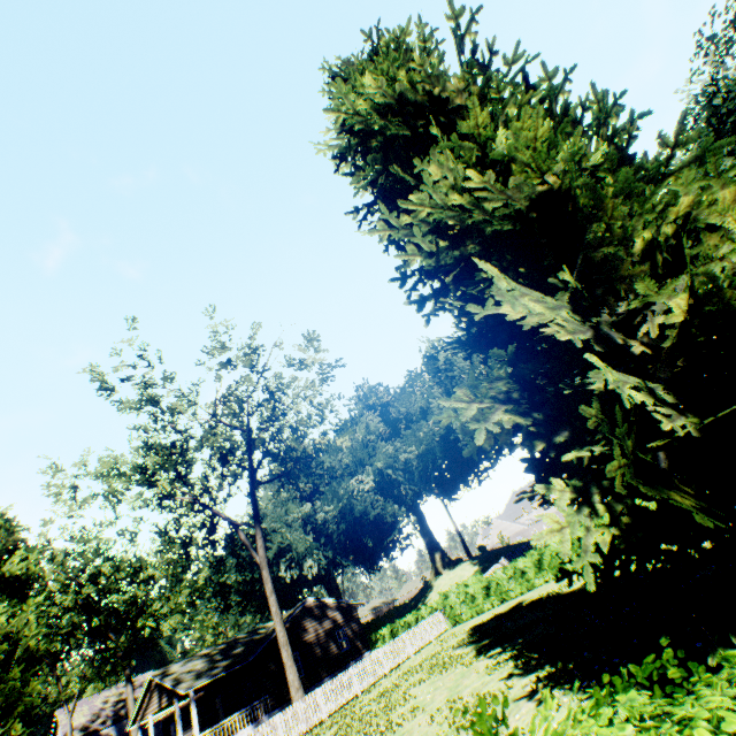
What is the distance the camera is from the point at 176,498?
27.2 m

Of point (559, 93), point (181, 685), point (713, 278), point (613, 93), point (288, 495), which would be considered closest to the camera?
point (713, 278)

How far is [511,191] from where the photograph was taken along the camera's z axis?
23.9 feet

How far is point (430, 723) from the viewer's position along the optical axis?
33.1 feet

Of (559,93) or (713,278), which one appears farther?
(559,93)

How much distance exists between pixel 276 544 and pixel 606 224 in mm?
42039

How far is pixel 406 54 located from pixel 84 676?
54.8 m

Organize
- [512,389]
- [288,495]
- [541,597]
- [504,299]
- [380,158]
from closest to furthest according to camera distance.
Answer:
[504,299] < [512,389] < [380,158] < [541,597] < [288,495]

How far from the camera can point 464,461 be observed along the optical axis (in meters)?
51.7

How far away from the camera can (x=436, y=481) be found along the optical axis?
5609 centimetres

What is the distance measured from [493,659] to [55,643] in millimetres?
45763

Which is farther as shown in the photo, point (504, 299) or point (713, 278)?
point (504, 299)

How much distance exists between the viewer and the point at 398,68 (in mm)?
10422

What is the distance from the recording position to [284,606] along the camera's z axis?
45250mm

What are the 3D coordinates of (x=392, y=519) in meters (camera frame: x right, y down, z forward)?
(2.84, 17.35, 42.22)

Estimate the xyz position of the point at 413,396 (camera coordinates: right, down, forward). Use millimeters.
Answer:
(7607, 4718, 61625)

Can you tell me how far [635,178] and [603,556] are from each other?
743 centimetres

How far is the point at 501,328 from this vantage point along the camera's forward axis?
9125 mm

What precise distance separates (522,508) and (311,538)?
172 feet

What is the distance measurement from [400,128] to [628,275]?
8.14m

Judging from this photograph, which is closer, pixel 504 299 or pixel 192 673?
pixel 504 299

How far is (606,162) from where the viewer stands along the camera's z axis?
22.1ft

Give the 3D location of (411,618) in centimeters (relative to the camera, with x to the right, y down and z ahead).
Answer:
(450, 2608, 3838)
